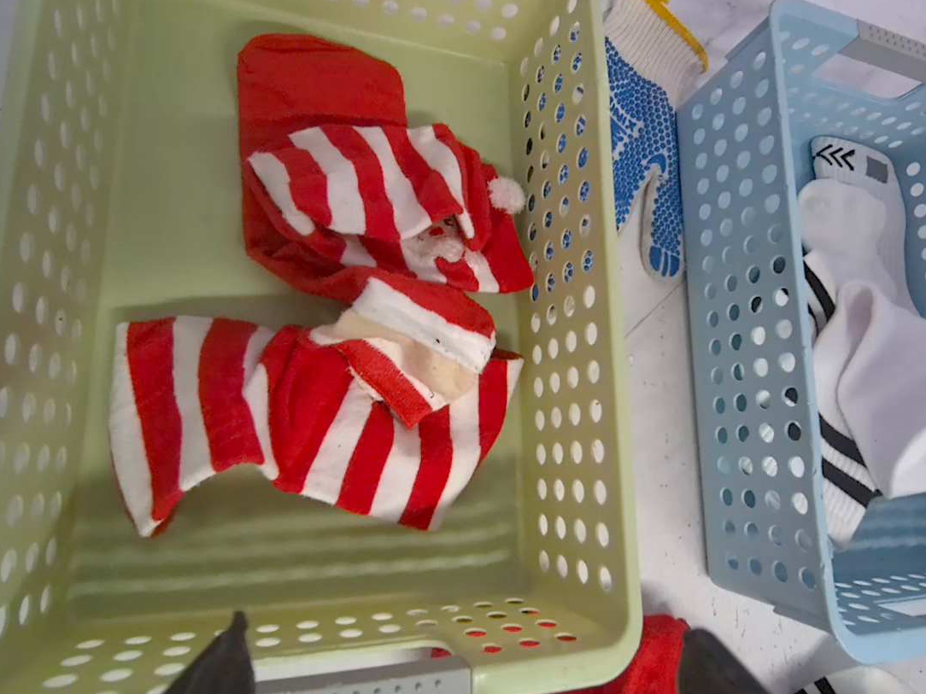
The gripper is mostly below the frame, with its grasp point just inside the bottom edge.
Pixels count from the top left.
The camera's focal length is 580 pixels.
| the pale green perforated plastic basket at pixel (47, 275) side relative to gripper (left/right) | left |
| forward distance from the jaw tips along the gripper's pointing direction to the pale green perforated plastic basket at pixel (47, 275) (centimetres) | 12.0 |
